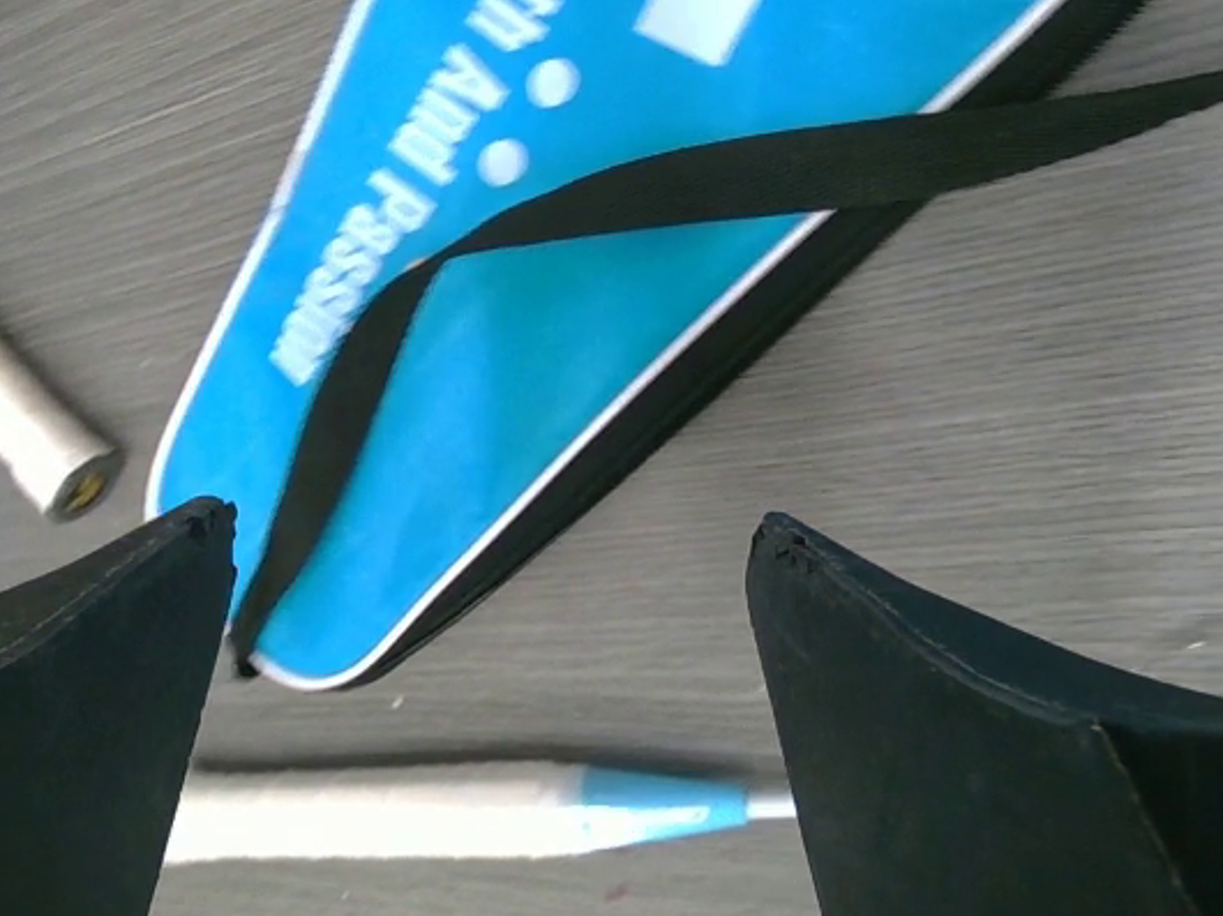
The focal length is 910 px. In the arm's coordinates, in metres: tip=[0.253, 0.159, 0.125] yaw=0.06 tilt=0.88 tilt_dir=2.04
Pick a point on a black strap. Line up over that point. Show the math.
Black strap: pixel (891, 160)
Spot straight below the gripper: (666, 458)
Error right in the picture ≈ 0.055 m
Error up in the picture ≈ 0.073 m
Picture right, in the arm's axes = (cos(yaw), sin(yaw)) = (cos(0.06), sin(0.06)) = (0.998, 0.060)
Picture up, in the arm's axes = (-sin(yaw), cos(yaw)) = (-0.060, 0.998)
Move = error right × picture right + error up × picture up = 0.055 × (0.998, 0.060) + 0.073 × (-0.060, 0.998) = (0.051, 0.076) m
New position = tip + move = (0.253, 0.159) + (0.051, 0.076) = (0.304, 0.235) m
Length of the move = √(0.051² + 0.076²) = 0.092 m
Lined up already (within 0.02 m)? 0.092 ≥ 0.02, so no
